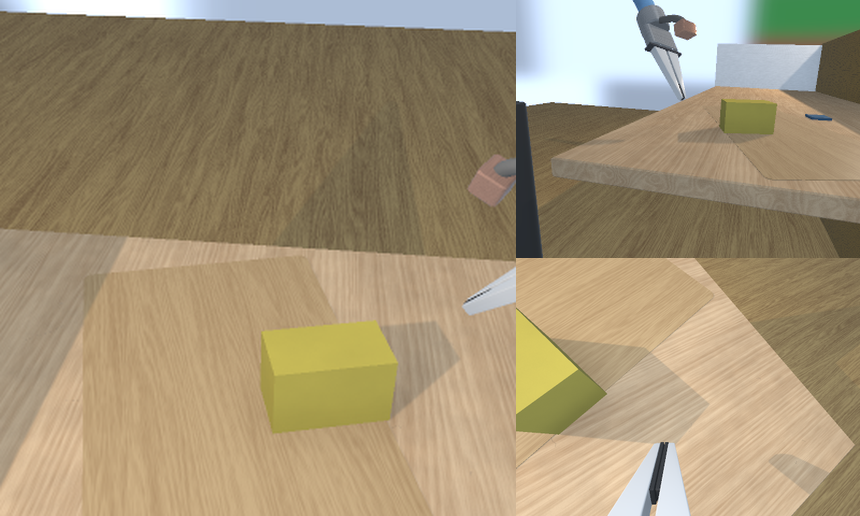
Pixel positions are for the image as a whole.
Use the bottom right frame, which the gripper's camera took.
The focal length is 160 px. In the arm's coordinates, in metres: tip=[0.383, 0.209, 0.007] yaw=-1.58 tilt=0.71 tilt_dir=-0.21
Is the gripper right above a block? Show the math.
Block: pixel (548, 383)
Going straight down, the gripper lands at: (665, 446)
Gap right in the picture ≈ -0.084 m
Gap up in the picture ≈ 0.047 m
Picture right, in the arm's axes = (cos(yaw), sin(yaw)) = (cos(-1.58), sin(-1.58)) = (-0.009, -1.000)
Picture up, in the arm's axes = (-sin(yaw), cos(yaw)) = (1.000, -0.009)
Move = gap right * picture right + gap up * picture up = -0.084 * (-0.009, -1.000) + 0.047 * (1.000, -0.009) = (0.048, 0.084) m
Target = tip + move = (0.383, 0.209) + (0.048, 0.084) = (0.431, 0.293) m
Distance to move = sqrt(0.048^2 + 0.084^2) = 0.097 m
Lined up (within 0.02 m)? 0.097 >= 0.02, so no
